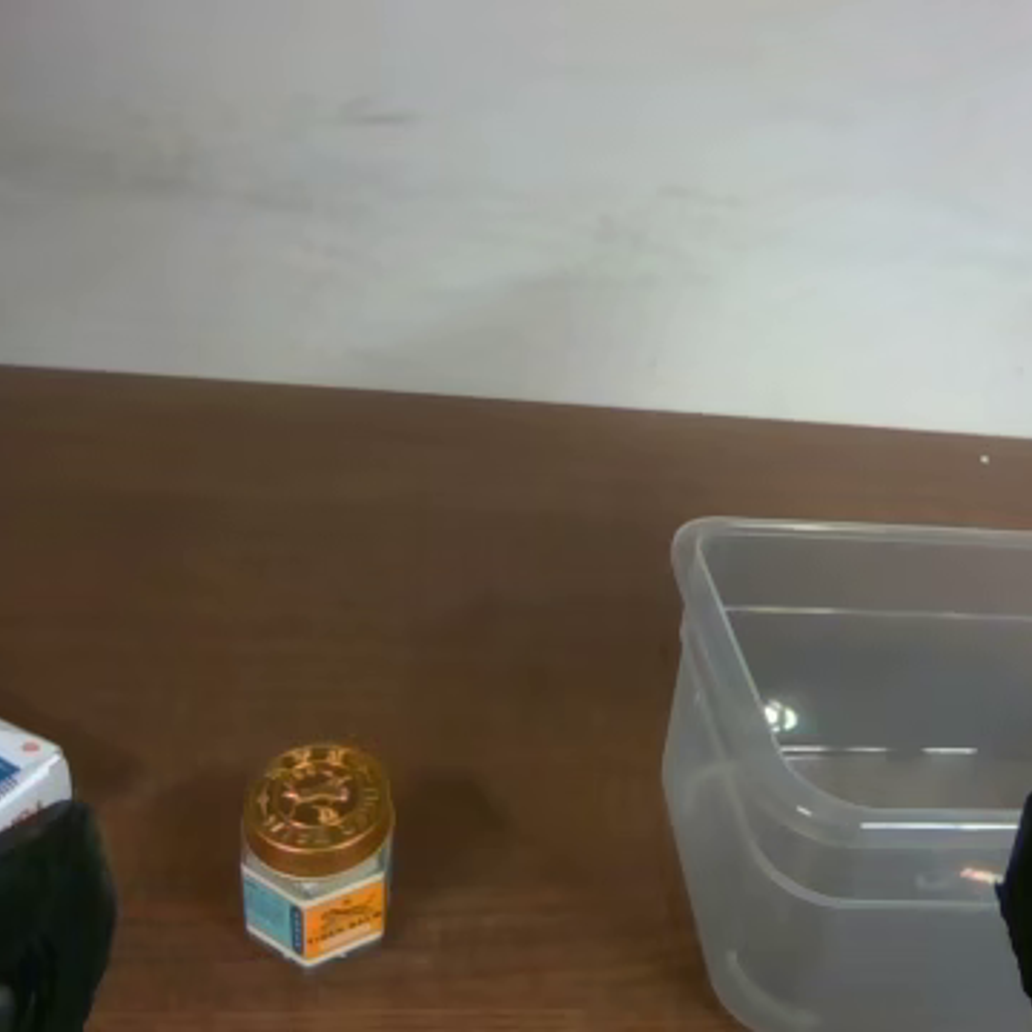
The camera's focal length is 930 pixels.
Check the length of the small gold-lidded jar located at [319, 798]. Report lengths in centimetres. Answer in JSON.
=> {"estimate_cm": 6.0}
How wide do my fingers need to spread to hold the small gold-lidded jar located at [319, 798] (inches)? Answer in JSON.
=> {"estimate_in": 1.5}
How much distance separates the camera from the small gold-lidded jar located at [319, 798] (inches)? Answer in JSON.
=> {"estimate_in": 9.7}
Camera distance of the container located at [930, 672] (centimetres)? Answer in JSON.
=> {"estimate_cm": 34.8}
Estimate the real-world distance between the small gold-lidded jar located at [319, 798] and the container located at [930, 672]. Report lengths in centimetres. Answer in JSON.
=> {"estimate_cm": 22.6}
